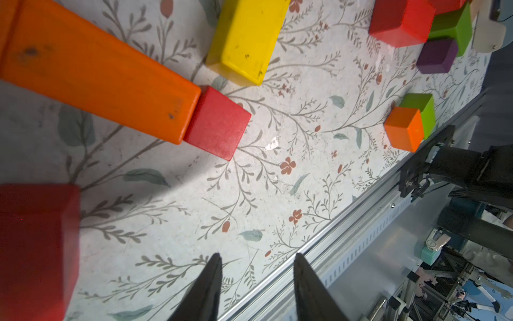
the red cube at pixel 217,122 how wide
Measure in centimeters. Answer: 2.9 centimeters.
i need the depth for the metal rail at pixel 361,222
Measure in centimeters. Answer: 29.8 centimeters.
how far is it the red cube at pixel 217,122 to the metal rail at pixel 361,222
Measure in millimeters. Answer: 303 millimeters.
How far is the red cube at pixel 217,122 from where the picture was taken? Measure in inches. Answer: 3.8 inches.
